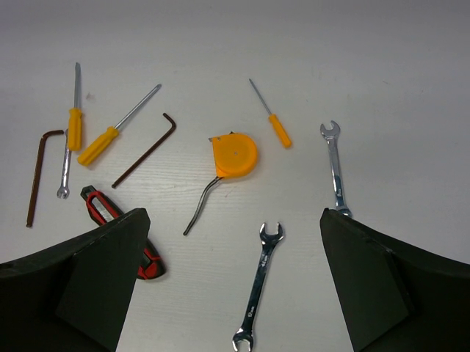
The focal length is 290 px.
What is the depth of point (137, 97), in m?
0.434
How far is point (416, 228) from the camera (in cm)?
32.9
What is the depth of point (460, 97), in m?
0.368
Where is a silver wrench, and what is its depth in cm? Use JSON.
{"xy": [62, 192], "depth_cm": 40.3}
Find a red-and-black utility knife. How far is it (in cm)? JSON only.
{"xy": [103, 210], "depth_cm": 37.1}
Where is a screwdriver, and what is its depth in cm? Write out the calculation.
Location: (101, 142)
Opposite edges: (80, 164), (160, 84)
Span in pixels = √((160 - 80)² + (164 - 84)²) = 113 px
True span ≈ 16.2 cm
Depth = focal length · true span / span in pixels = 290 · 16.2 / 113 = 41.6 cm
